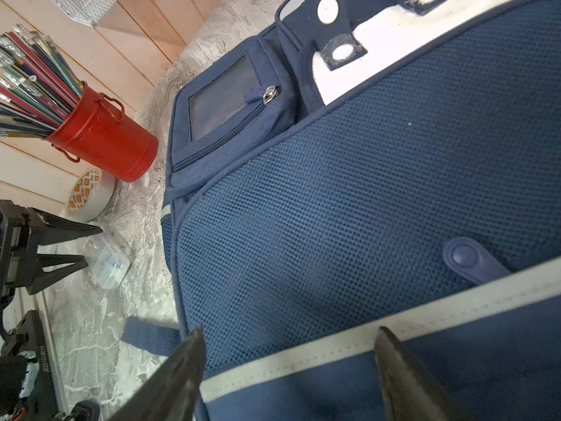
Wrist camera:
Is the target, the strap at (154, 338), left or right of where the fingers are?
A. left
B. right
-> A.
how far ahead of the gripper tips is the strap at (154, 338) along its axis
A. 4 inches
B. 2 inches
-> A.
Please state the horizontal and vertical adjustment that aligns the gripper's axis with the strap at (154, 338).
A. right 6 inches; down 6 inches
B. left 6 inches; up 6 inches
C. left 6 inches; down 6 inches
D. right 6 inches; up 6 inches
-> C.
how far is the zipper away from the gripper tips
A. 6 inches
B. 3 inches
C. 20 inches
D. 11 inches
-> A.
